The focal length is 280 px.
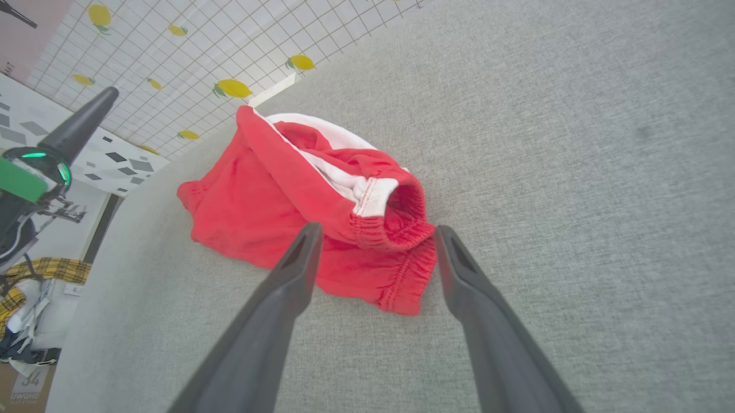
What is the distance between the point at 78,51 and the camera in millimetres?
789

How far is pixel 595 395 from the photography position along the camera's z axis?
4.51 inches

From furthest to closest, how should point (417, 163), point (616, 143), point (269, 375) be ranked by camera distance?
point (417, 163) > point (616, 143) > point (269, 375)

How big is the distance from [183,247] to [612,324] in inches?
15.00

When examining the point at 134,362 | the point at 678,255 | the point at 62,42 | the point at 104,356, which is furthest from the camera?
the point at 62,42

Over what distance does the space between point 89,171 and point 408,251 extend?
177.5 cm

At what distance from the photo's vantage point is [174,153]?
1204 millimetres

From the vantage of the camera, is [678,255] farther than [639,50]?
No

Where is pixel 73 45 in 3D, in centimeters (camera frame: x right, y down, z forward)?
(-85.1, -46.3, 76.9)

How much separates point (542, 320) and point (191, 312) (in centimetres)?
29.1

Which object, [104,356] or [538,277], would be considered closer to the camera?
[538,277]

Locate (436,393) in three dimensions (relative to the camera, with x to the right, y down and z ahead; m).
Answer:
(0.035, 0.097, 0.145)

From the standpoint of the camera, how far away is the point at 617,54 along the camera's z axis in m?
0.165

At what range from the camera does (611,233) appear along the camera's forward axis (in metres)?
0.132

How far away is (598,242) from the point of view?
13.3 cm

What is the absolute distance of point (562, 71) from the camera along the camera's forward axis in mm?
179

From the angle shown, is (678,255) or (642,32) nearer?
(678,255)

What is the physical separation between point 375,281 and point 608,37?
21.1 centimetres

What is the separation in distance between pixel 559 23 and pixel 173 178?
52.4 cm

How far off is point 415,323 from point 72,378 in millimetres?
527

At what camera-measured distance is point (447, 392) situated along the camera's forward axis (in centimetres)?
14.2

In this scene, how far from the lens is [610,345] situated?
0.385ft

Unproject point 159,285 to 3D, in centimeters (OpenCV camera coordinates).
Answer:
(-24.0, 9.3, 32.2)
